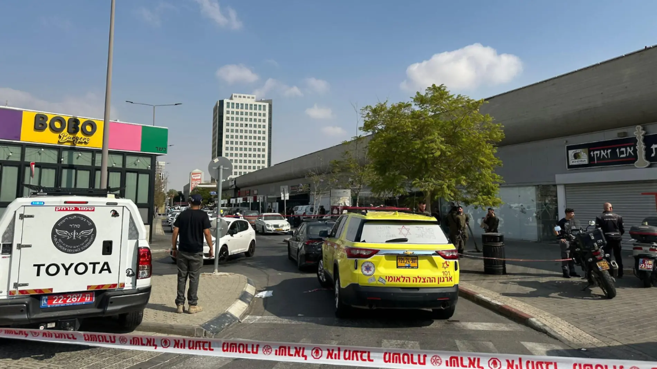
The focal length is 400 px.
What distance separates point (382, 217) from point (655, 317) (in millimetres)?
4563

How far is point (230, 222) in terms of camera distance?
13.7 meters

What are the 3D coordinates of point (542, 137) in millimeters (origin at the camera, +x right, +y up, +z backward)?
(9638, 2108, -17781)

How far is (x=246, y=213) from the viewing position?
3328cm

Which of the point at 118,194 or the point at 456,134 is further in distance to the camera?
the point at 456,134

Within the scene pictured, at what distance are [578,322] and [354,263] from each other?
3572 mm

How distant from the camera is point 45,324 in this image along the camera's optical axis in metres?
4.62

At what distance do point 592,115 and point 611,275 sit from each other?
32.6ft

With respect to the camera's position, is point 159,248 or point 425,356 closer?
point 425,356

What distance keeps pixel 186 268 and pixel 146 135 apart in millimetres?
16680

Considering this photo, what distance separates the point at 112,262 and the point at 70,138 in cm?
1720

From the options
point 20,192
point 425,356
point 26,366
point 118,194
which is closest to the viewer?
point 425,356

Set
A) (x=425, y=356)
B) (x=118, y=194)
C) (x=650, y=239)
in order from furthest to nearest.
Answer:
(x=650, y=239) → (x=118, y=194) → (x=425, y=356)

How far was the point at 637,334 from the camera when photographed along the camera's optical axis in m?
5.41

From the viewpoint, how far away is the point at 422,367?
337 cm

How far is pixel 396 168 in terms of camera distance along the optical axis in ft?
44.3

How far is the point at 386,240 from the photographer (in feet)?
19.8

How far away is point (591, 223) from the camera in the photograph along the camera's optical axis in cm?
849

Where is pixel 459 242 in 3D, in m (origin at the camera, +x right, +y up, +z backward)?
(4.28, -1.89, -12.88)

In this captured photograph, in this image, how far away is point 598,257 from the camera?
758 centimetres

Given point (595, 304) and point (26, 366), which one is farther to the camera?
point (595, 304)

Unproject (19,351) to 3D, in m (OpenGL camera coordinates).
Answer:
(-3.62, -1.96, -4.62)

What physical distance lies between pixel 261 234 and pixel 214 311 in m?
21.5
